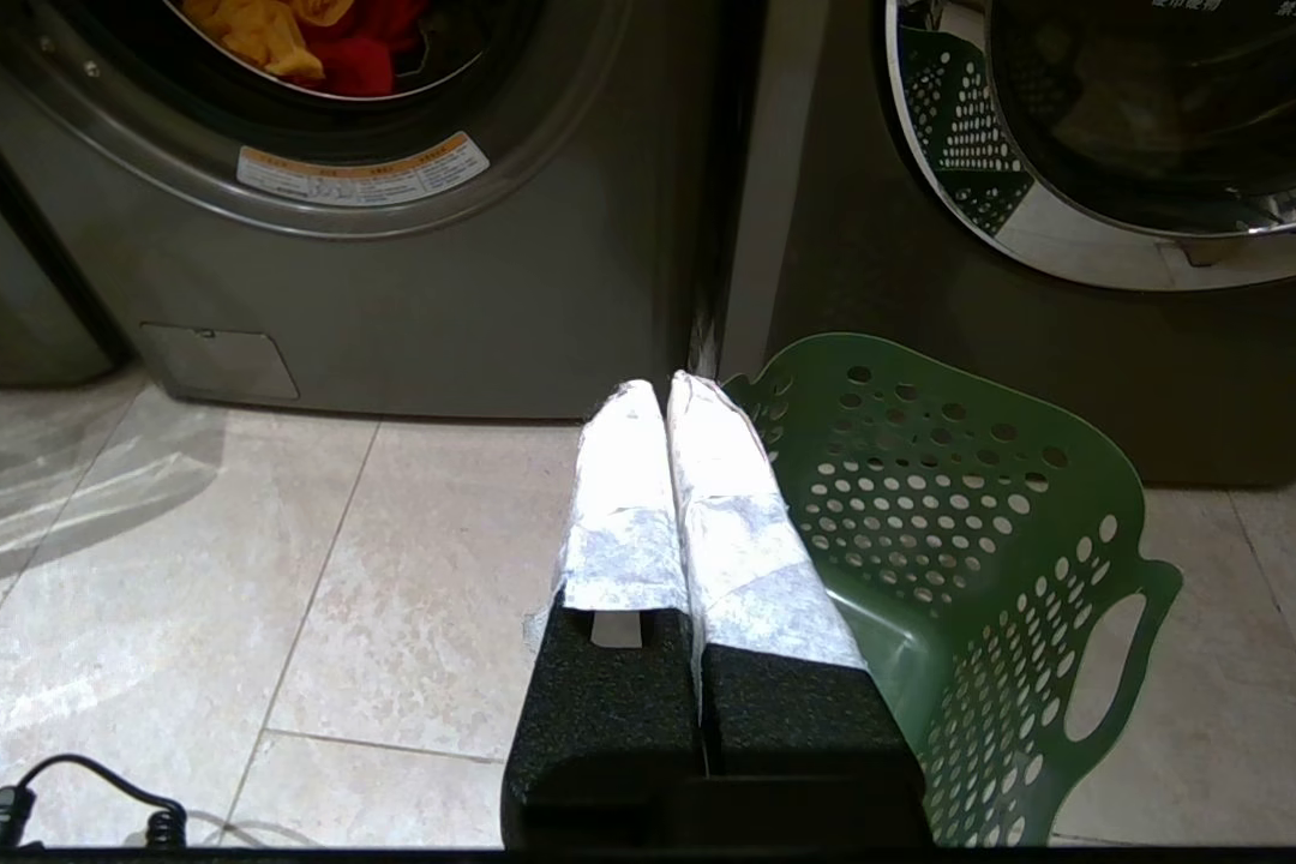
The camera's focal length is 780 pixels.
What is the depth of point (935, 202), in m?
0.620
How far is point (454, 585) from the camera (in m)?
0.838
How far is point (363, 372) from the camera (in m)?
0.904
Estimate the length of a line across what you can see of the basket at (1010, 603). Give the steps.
Real size ≈ 32.4 cm
Opposite edges: (889, 342), (1089, 771)
Apparent size = √((1089 − 889)² + (771 − 342)²) = 473 px
